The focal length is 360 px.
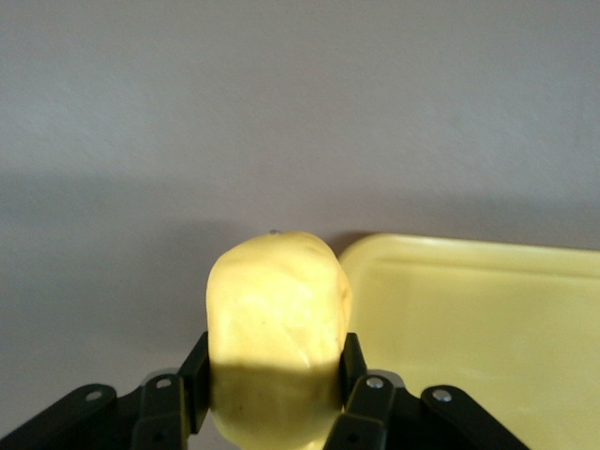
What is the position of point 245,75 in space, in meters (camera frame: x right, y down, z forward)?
(-0.038, -0.100, 0.237)

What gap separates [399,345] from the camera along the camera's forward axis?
0.265 metres

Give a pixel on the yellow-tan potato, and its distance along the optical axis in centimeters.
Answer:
(277, 319), 13.0 centimeters

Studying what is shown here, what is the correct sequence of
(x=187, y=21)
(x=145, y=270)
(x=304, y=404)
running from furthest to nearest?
1. (x=145, y=270)
2. (x=187, y=21)
3. (x=304, y=404)

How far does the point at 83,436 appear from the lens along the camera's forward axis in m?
0.099

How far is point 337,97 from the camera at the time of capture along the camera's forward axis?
239mm

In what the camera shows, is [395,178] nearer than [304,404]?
No

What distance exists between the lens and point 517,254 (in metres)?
0.233

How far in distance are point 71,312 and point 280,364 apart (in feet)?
0.675

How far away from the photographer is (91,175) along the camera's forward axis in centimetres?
24.5

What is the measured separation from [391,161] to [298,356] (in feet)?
0.525

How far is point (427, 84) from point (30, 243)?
293 millimetres

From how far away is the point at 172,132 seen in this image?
0.794 ft

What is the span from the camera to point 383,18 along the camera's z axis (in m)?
0.232

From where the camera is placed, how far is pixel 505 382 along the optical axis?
272 mm

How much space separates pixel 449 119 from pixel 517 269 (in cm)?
11.5

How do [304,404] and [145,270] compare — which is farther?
[145,270]

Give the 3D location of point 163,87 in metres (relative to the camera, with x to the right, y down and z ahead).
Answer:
(-0.091, -0.093, 0.237)
